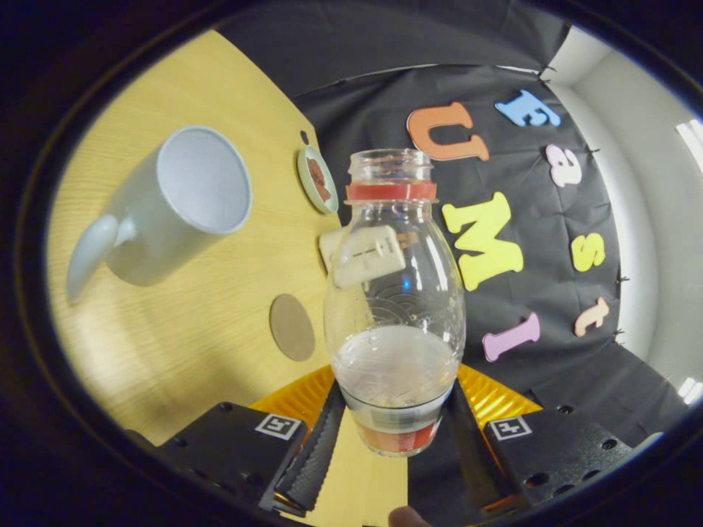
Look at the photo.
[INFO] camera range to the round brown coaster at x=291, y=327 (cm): 34
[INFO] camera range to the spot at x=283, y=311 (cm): 34
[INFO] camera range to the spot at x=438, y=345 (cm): 8
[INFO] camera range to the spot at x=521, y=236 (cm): 75
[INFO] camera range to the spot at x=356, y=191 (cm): 9
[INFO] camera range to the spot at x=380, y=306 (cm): 8
